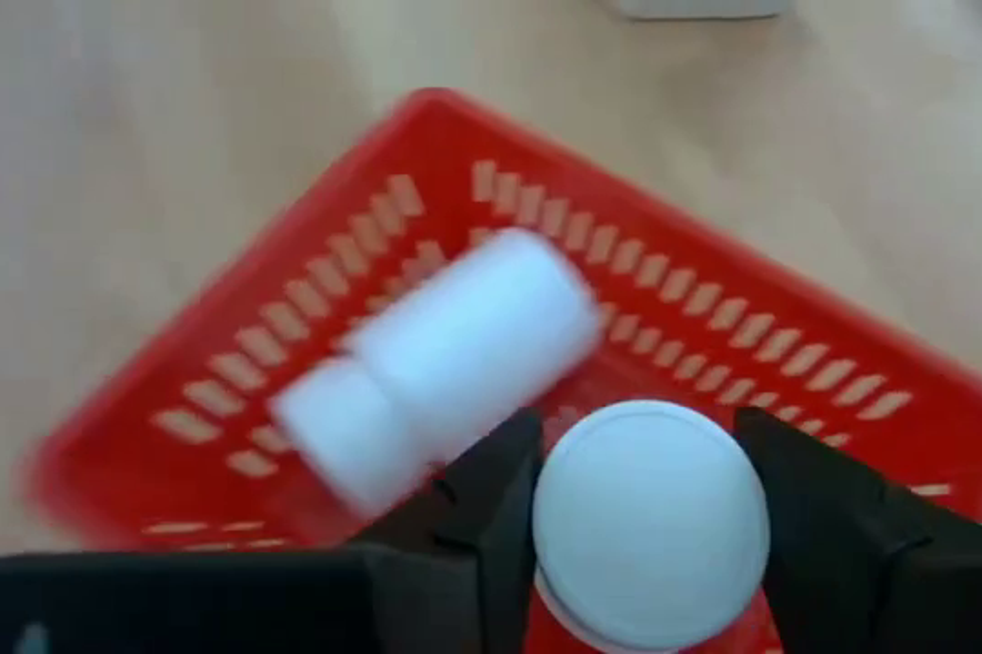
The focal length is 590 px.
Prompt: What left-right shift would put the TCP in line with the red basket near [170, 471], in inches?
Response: 3.6 inches left

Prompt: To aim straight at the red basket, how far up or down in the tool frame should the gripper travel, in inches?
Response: 0.4 inches down

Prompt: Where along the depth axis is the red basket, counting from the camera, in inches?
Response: 4.5 inches

